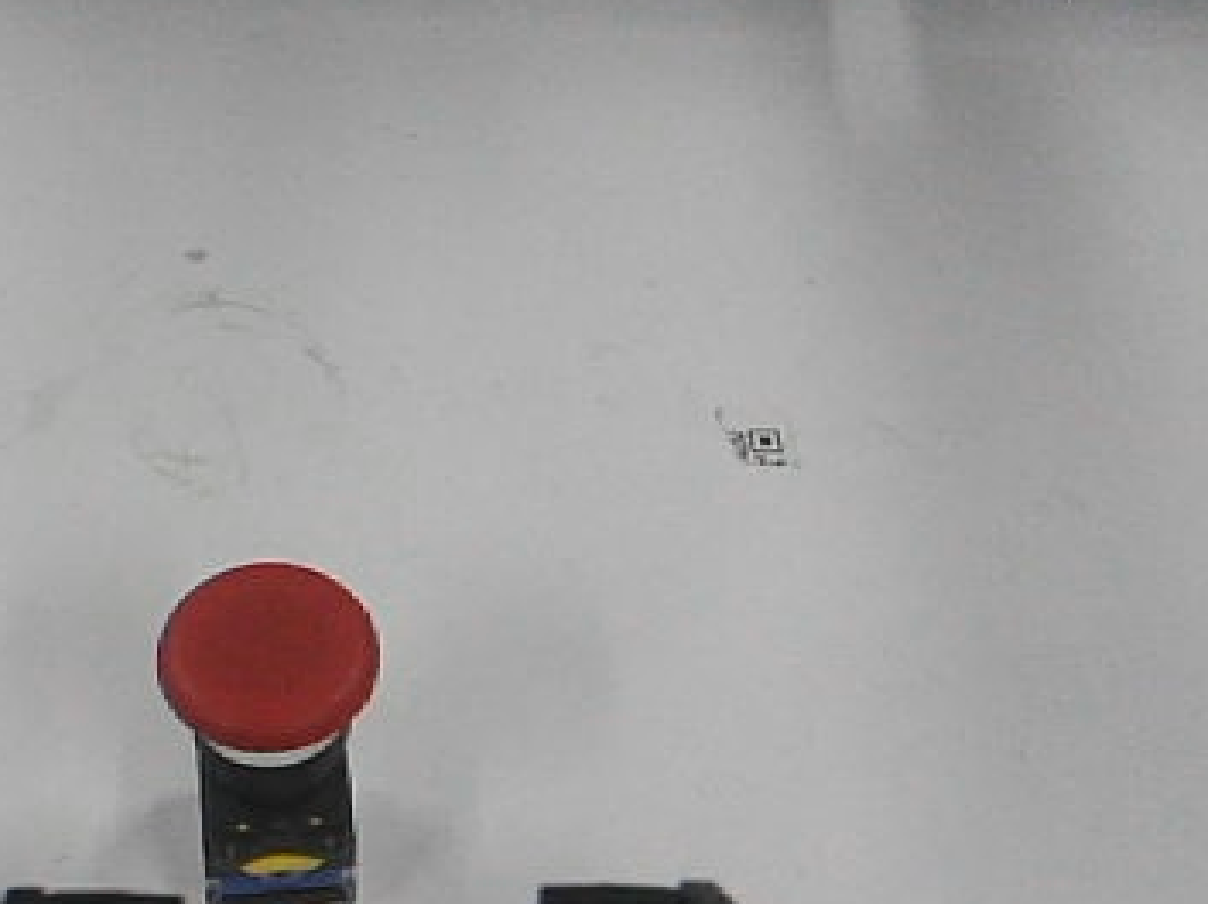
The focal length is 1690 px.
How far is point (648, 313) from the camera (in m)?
0.450
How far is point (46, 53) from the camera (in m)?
0.511
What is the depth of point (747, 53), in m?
0.522
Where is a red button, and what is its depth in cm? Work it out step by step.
Location: (268, 648)
Opposite edges: (159, 657), (378, 657)
Apparent size = 378 - 159 = 219 px
Actual size ≈ 3.8 cm
Depth = focal length * actual size / apparent size = 1690 * 3.8 / 219 = 29.3 cm
